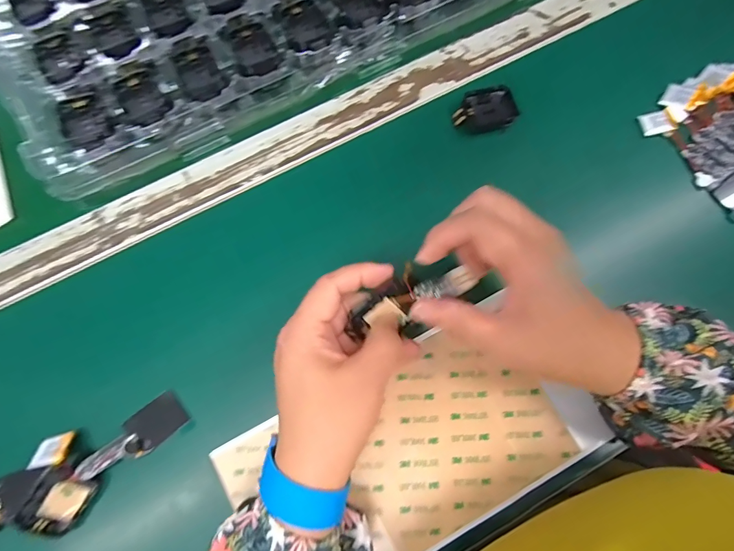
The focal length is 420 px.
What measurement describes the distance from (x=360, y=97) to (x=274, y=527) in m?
0.318

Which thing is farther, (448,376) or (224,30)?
(224,30)

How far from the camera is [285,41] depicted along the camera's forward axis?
0.340m

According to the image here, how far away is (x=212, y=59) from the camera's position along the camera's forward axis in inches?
13.26

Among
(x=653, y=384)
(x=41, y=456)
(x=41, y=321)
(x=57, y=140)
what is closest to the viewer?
(x=653, y=384)

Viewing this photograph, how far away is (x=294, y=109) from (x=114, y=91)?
13.5 centimetres

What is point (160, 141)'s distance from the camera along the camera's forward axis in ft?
1.098

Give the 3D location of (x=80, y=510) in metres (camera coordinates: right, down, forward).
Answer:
(-0.186, 0.153, 0.272)

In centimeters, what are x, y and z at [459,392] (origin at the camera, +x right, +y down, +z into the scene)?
(6.6, 8.3, 28.9)

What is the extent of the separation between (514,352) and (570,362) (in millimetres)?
29

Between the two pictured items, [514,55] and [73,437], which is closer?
[73,437]

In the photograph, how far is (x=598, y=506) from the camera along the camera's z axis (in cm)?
22.1

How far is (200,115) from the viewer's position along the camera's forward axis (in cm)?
33.4

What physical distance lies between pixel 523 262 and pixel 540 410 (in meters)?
0.136

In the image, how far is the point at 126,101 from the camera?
327 mm

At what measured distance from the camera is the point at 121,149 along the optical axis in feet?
1.072

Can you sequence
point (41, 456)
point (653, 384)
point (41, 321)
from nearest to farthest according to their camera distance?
point (653, 384), point (41, 456), point (41, 321)

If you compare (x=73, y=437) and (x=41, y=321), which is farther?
(x=41, y=321)

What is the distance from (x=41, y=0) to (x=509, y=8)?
398 mm

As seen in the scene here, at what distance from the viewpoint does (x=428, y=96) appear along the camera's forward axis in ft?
1.155

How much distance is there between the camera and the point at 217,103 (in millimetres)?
334

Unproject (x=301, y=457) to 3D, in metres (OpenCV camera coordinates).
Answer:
(-0.032, 0.091, 0.206)

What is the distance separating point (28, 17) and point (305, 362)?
37.0 cm
